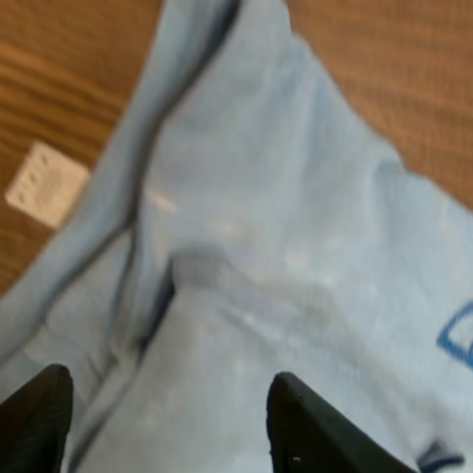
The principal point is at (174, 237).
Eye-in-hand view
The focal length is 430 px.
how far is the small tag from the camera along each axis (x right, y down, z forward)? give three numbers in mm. (-48, -23, 166)
